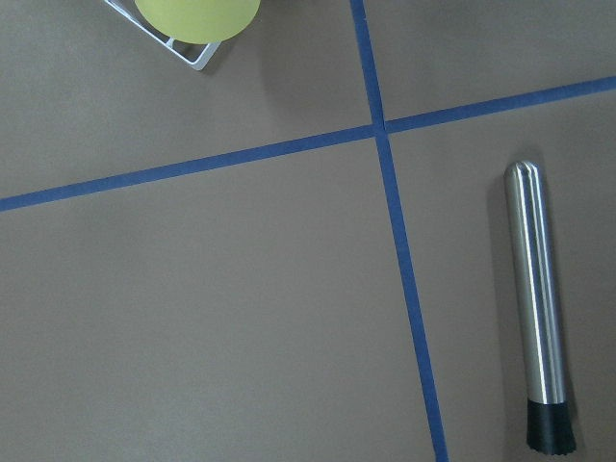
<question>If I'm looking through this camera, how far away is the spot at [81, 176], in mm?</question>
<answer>That's 355 millimetres.</answer>
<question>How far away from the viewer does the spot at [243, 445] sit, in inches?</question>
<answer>The depth is 14.0 inches.</answer>
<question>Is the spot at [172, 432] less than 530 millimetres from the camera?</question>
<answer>yes</answer>
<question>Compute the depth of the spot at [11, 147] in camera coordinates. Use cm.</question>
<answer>Around 35.8 centimetres.</answer>
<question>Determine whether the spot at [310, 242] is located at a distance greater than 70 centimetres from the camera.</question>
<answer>no</answer>
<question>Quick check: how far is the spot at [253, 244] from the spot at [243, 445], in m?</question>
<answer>Looks like 0.159 metres.</answer>
